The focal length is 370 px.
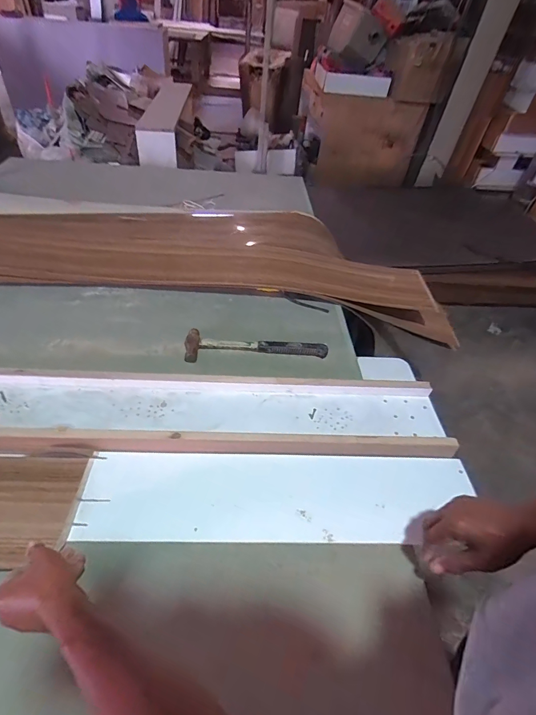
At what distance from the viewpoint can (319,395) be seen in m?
0.745

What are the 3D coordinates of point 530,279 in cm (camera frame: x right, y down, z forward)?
(166.5, -50.4, 241.0)

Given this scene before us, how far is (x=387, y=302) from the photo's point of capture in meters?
1.022

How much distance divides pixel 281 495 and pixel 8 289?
2.803 feet

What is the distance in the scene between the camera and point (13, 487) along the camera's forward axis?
1.824 ft

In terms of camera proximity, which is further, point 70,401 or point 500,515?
point 70,401

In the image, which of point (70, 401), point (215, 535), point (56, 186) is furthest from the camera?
point (56, 186)

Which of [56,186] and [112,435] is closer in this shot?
[112,435]

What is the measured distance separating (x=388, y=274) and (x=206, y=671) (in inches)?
40.10

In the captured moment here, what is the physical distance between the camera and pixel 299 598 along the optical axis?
0.525 m

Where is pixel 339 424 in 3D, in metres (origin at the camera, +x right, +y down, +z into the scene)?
(0.133, 0.125, 0.701)

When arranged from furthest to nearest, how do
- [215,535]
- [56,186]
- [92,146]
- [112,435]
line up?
1. [92,146]
2. [56,186]
3. [112,435]
4. [215,535]

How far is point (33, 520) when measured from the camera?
52.8 centimetres

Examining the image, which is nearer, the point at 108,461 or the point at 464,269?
the point at 108,461

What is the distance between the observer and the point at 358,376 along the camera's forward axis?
823mm

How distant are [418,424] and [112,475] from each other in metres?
0.564

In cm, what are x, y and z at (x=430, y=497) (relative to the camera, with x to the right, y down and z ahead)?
(27.0, 23.2, 63.6)

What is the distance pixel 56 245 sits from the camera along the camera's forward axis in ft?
3.309

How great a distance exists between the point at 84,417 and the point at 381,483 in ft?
1.744

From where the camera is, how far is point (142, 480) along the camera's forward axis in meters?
0.603

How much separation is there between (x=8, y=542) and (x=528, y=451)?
6.855ft

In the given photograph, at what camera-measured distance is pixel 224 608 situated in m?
0.503

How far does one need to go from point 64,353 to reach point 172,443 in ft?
1.129
